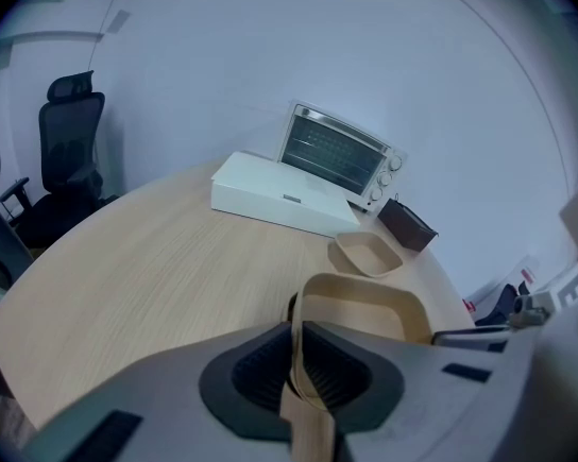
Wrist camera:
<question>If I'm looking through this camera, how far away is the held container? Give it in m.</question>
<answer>0.154</answer>
